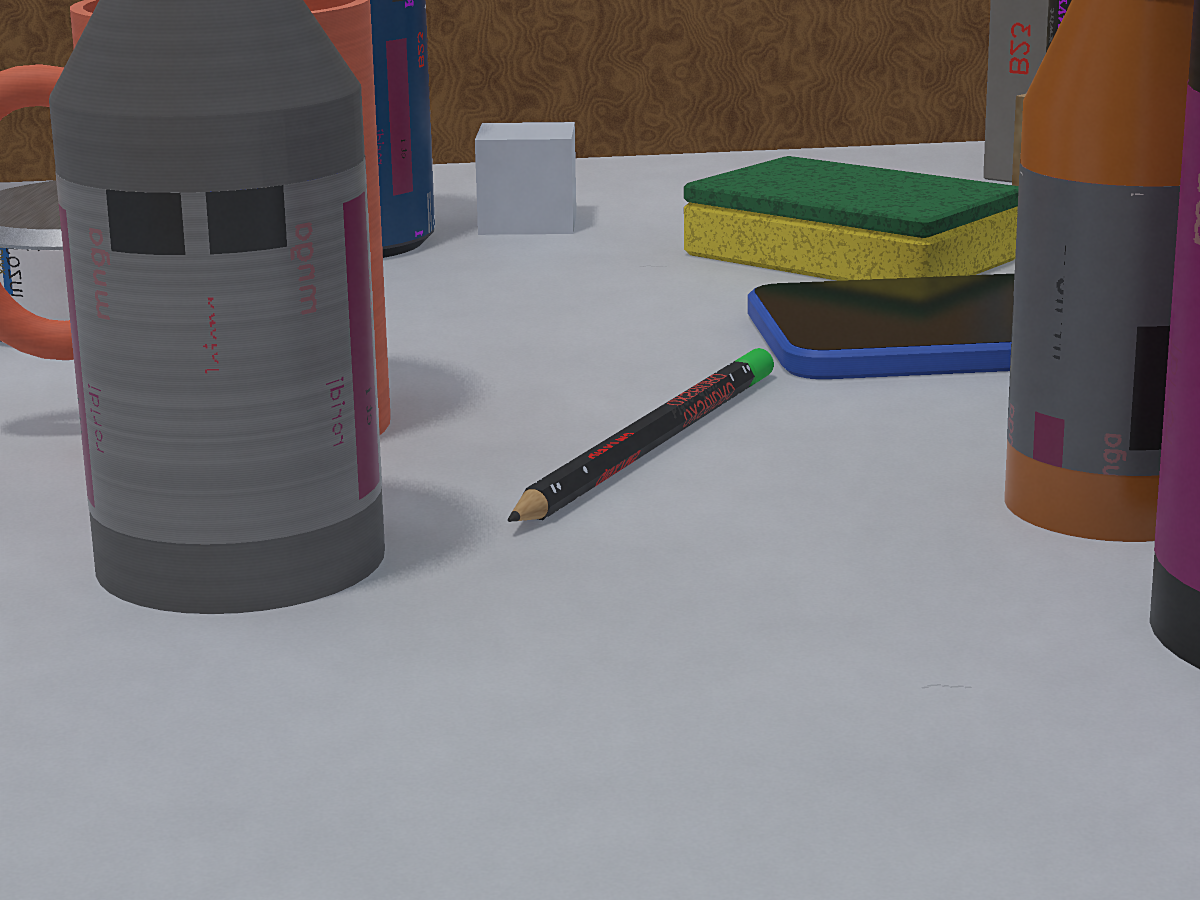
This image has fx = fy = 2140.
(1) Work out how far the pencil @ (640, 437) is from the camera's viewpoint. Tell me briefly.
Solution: Roughly 20.1in.
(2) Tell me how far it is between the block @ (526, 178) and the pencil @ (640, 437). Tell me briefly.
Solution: It comes to 9.8in.
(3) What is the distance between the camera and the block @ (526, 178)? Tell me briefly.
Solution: I'd say 29.1in.
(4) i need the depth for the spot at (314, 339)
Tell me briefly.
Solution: Estimated at 16.5in.
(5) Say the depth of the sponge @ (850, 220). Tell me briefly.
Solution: The sponge @ (850, 220) sits about 26.2in away.
